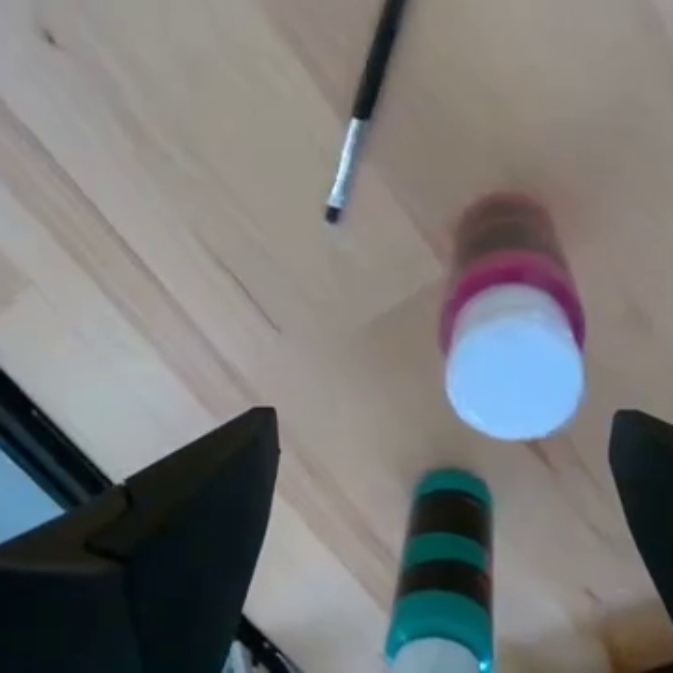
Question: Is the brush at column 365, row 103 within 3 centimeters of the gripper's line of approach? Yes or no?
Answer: no

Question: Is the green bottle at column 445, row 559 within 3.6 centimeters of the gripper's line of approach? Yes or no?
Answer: no

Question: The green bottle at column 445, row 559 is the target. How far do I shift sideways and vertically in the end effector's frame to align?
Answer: right 1 centimeter and down 9 centimeters

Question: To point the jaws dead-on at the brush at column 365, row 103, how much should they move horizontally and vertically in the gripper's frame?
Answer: left 2 centimeters / up 6 centimeters

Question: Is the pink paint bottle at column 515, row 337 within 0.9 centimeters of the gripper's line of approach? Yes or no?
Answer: no

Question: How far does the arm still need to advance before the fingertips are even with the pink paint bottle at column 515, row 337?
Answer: 1 centimeter

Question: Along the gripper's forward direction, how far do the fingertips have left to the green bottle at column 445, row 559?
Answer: 7 centimeters

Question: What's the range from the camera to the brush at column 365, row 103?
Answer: 19 centimeters

